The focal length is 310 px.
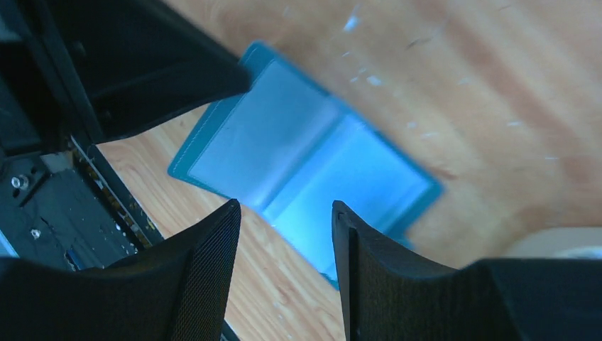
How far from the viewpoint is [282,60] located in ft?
0.563

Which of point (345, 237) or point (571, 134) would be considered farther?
point (571, 134)

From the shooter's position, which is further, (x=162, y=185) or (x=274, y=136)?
(x=162, y=185)

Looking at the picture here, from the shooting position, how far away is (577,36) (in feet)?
0.567

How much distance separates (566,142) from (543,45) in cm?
5.8

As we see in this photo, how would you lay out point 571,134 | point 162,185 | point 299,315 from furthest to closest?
1. point 162,185
2. point 299,315
3. point 571,134

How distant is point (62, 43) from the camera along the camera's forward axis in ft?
0.328

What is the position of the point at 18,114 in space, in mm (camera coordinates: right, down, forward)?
(-92, -18, 99)

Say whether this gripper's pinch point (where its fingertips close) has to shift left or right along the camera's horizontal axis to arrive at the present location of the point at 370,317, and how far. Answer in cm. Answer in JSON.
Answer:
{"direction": "right", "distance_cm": 2.2}

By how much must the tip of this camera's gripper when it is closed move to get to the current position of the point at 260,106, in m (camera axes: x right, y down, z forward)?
(-0.017, -0.057, 0.037)

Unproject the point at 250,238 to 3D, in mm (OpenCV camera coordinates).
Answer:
(-37, 54, 239)

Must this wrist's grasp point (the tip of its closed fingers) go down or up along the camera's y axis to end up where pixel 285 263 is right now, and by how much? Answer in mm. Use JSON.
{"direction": "down", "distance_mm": 53}

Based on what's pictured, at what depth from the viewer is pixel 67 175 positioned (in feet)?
0.925

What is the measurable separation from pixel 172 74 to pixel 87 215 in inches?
8.40

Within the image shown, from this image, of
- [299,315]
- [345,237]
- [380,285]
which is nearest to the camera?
[380,285]

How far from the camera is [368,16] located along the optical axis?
20.1 centimetres

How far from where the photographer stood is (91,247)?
281 mm

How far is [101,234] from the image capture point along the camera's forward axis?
27.8 cm

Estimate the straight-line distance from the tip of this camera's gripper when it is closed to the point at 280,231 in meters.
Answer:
0.086

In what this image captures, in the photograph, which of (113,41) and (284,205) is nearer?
(113,41)

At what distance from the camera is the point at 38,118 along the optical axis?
0.105 metres

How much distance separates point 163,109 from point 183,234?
7.5cm

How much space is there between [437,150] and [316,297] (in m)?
0.136

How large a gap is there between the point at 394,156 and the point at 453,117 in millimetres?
44

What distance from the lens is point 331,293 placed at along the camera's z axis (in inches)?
8.87

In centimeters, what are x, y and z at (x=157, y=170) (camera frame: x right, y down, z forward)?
(-11.9, 0.2, 25.6)

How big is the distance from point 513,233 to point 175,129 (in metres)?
0.252
